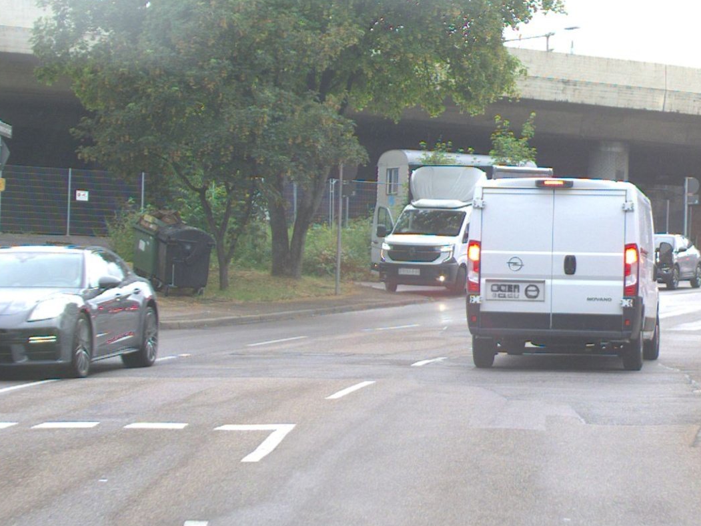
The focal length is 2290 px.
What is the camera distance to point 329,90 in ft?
177

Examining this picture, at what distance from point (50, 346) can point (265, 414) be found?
4.92 m

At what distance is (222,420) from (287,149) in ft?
90.9

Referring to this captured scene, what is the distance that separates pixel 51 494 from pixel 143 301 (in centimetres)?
1235

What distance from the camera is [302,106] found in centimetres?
4731

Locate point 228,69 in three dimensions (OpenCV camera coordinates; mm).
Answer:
(-2484, -3914, 46808)

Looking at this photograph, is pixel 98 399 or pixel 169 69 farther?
pixel 169 69

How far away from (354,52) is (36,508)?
116ft

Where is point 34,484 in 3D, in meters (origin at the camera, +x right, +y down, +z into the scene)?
(-2.00, 1.39, 14.57)

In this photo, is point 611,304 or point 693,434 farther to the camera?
point 611,304

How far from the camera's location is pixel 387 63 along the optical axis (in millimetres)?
51939

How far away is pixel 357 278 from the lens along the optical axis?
57.8 metres

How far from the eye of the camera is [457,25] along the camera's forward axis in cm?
5249

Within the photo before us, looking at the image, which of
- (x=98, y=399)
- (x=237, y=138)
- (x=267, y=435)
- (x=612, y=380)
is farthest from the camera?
(x=237, y=138)

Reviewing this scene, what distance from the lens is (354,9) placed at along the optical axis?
2002 inches

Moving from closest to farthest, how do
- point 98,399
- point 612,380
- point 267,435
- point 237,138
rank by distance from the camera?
1. point 267,435
2. point 98,399
3. point 612,380
4. point 237,138

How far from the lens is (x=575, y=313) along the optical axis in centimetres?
2601

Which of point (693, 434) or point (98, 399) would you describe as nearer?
point (693, 434)

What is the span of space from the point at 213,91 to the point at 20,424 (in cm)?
2865

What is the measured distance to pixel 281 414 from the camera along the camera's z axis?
65.8 feet

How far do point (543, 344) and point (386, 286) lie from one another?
28.4 metres

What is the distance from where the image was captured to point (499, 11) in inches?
2086

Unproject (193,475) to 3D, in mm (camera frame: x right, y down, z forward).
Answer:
(-1023, 1375, 14963)
